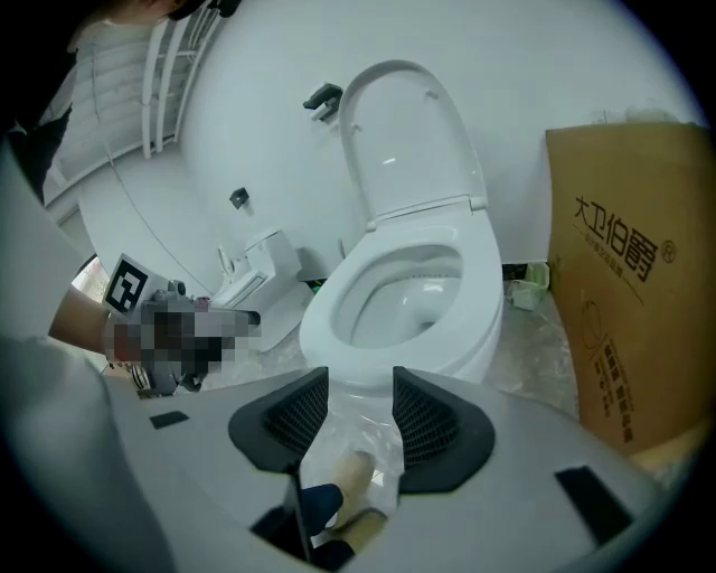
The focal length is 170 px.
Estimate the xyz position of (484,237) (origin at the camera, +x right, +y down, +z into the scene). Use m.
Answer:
(0.244, -0.094, 0.277)

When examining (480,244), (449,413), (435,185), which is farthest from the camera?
(435,185)

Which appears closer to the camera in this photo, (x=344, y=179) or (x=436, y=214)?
(x=436, y=214)

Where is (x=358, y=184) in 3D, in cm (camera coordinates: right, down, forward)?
(0.0, -35.0, 52.9)

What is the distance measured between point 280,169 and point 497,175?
1183 mm

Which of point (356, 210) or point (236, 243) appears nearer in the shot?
point (356, 210)

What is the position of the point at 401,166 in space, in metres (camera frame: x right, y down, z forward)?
(0.132, -0.373, 0.454)

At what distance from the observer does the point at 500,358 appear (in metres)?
0.47

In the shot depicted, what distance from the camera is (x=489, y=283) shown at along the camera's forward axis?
7.75 inches

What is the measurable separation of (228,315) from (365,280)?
0.32 metres

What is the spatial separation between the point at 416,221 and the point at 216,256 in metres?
2.43

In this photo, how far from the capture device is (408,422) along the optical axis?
0.07 meters

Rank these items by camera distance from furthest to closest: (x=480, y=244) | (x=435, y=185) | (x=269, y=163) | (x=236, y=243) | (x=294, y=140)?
(x=236, y=243)
(x=269, y=163)
(x=294, y=140)
(x=435, y=185)
(x=480, y=244)

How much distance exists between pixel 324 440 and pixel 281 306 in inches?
33.21

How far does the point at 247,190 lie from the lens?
117.3cm

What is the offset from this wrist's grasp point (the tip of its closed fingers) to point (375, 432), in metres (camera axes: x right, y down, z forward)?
(0.061, 0.415, 0.336)

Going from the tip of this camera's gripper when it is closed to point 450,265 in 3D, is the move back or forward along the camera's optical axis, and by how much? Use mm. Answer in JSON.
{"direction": "forward", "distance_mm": 294}

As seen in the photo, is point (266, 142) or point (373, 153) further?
point (266, 142)

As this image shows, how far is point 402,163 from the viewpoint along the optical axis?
0.45 metres

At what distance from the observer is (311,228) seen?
43.94 inches

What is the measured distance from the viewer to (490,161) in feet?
1.51

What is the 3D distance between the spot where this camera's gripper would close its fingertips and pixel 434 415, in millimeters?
63

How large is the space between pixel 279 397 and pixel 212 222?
2686 millimetres

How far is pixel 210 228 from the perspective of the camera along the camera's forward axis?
1.74m

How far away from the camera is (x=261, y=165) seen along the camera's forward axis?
951mm

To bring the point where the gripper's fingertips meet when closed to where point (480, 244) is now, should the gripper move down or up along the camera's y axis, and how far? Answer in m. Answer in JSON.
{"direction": "up", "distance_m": 0.130}

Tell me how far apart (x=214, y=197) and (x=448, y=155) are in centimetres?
230.6
